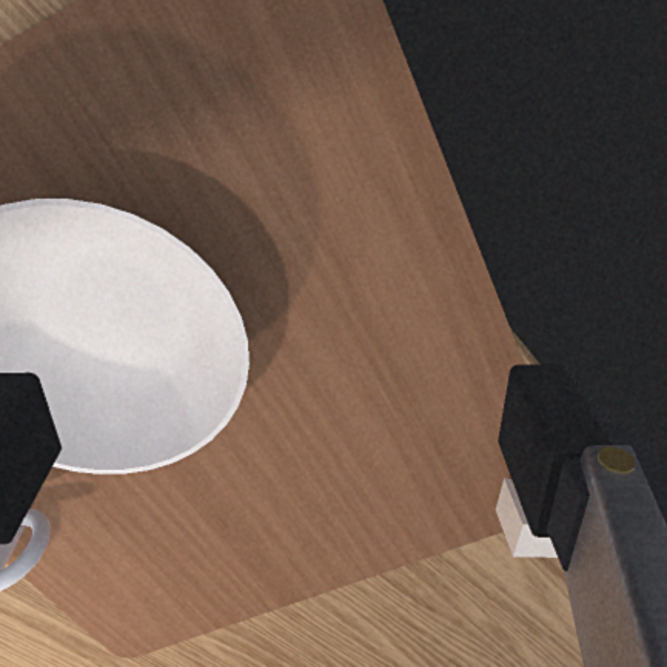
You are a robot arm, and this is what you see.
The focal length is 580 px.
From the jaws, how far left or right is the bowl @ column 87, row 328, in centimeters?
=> 12.1 left
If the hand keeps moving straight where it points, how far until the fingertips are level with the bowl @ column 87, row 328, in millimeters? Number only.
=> 186
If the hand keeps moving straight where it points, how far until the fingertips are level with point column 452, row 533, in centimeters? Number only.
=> 19.4
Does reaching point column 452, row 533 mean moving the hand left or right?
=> right
